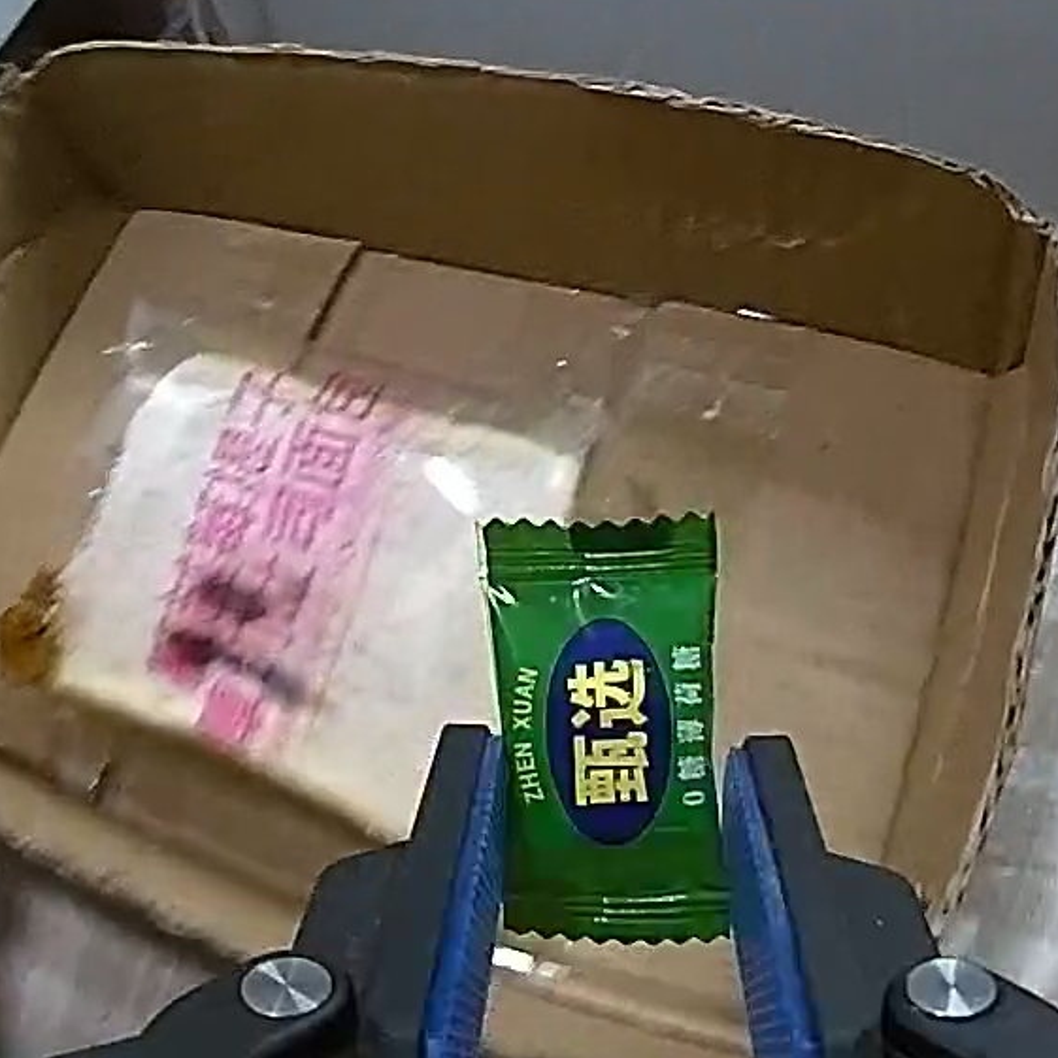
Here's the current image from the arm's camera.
How wide do my fingers need to spread to hold the small green packet at pixel (598, 611) in centimeters? approximately 2.2cm
dist the box at pixel (840, 330) to the small green packet at pixel (598, 611) in centimeters? approximately 15.5cm
Camera-to-small green packet at pixel (598, 611) range in centimeters? approximately 11.9cm
Actual length of the small green packet at pixel (598, 611), please. In centimeters, please. approximately 4.5cm
What is the depth value of the box at pixel (840, 330) in centimeters? approximately 25.7cm
